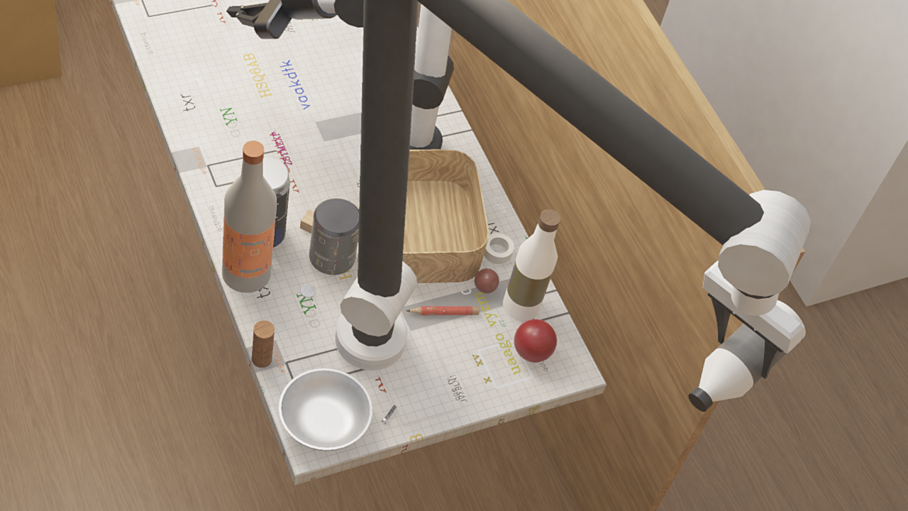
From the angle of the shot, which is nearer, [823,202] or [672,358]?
[672,358]

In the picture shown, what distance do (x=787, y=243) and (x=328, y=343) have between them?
0.84 m

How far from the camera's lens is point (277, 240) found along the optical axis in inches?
90.66

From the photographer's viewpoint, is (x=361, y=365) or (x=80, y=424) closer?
(x=361, y=365)

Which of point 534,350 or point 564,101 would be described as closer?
point 564,101

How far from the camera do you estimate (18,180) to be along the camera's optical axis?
339.6cm

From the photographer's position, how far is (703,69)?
369.9 centimetres

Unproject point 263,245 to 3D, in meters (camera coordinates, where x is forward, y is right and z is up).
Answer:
(2.175, -0.284, 0.014)

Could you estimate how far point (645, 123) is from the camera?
5.340 ft

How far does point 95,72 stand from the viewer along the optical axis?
3.62 metres

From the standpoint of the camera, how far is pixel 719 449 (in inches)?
127.85

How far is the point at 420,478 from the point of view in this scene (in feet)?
10.15

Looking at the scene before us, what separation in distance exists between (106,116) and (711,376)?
2113mm

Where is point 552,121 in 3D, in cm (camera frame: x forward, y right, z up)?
(278.1, 18.9, 25.5)

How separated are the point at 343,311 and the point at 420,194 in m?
0.36

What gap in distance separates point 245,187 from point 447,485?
3.941ft

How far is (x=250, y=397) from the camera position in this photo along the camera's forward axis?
314.9cm
